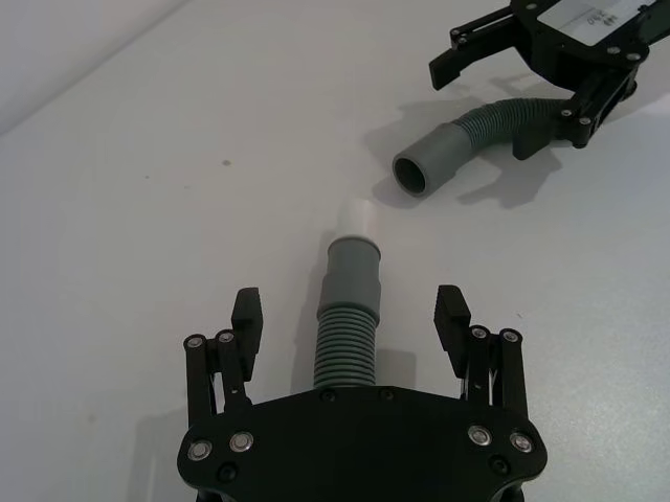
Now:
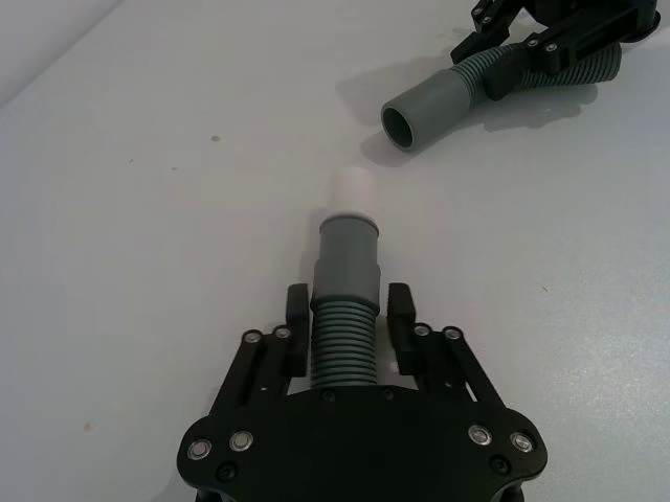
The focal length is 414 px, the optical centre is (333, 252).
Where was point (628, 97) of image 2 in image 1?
[599, 154]
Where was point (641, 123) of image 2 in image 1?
[609, 178]
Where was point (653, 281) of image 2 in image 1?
[613, 314]
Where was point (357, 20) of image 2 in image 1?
[362, 69]
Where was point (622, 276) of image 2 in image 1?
[586, 308]
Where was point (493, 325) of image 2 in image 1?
hidden
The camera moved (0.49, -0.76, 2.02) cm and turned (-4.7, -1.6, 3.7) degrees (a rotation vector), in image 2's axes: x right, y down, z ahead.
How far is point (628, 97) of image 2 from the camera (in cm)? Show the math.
In image 1: (599, 154)
Lens distortion: small
Corrected for the turn = (599, 154) rotated by (4.7, 1.6, -3.7) degrees = (614, 97)
Shift in x = 614 − 628 = -14 px
Pixels from centre = 614 − 333 = 281 px
Depth = (focal length × move right − pixels from centre × move ahead) / shift = (414 × 0.49 − 281 × 2.02) / (-14) = (202.86 − 567.62) / (-14) = -364.76 / (-14) = 26.1 cm
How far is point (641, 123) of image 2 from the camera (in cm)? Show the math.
In image 1: (609, 178)
Lens distortion: small
Corrected for the turn = (609, 178) rotated by (4.7, 1.6, -3.7) degrees = (625, 122)
Shift in x = 625 − 641 = -16 px
Pixels from centre = 625 − 333 = 292 px
Depth = (focal length × move right − pixels from centre × move ahead) / shift = (414 × 0.49 − 292 × 2.02) / (-16) = (202.86 − 589.84) / (-16) = -386.98 / (-16) = 24.2 cm
